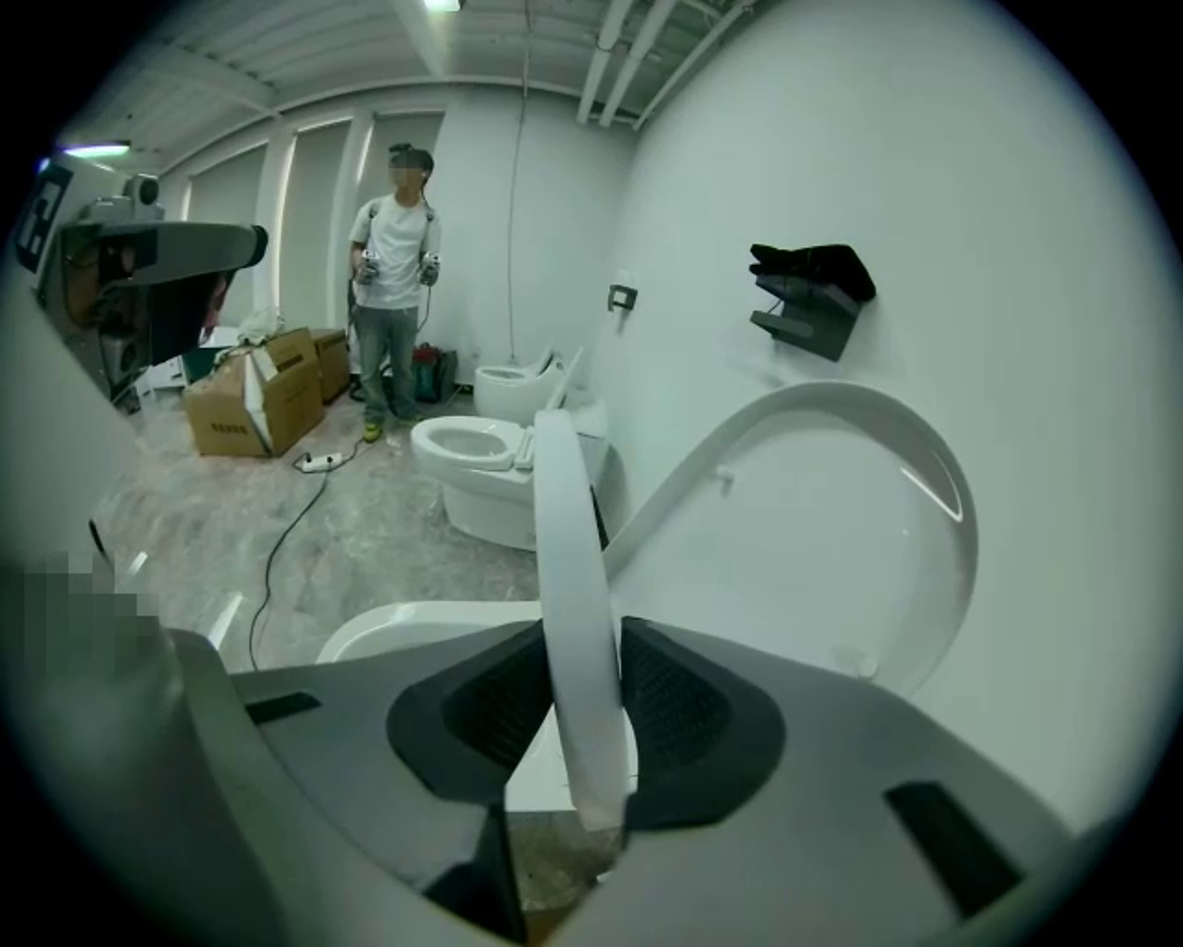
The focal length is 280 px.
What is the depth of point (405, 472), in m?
1.364
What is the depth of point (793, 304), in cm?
39.3
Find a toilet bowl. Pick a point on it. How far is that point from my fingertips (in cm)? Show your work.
Where the fingertips would meet: pixel (573, 606), depth ~ 10.7 cm
Toilet bowl: pixel (507, 393), depth ~ 170.1 cm
Forward = object depth - fingertip depth = 170.1 - 10.7 = 159.4 cm
Right of the fingertips ~ -52.8 cm
Down from the fingertips ~ -58.6 cm
Straight-line distance = sqrt(forward**2 + right**2 + down**2) = sqrt(159.4**2 + (-52.8)**2 + (-58.6)**2) = 177.8 cm
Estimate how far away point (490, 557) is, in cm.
109.1
